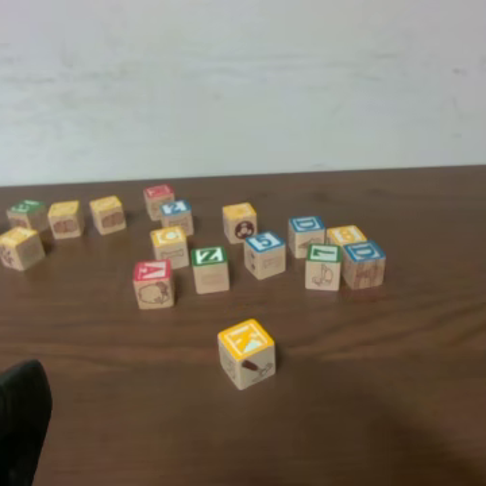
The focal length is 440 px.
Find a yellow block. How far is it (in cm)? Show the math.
Location: (245, 338)
Edge pixels: (226, 348), (264, 330)
Span in the image = √((264 - 226)² + (348 - 330)²) = 42 px
True span ≈ 2.9 cm
Distance from the camera = focal length × true span / span in the image = 440 × 2.9 / 42 = 30.4 cm
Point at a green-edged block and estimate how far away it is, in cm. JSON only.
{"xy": [205, 255], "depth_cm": 39.0}
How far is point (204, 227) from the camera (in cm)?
49.6
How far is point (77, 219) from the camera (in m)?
0.478
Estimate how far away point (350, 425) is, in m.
0.274
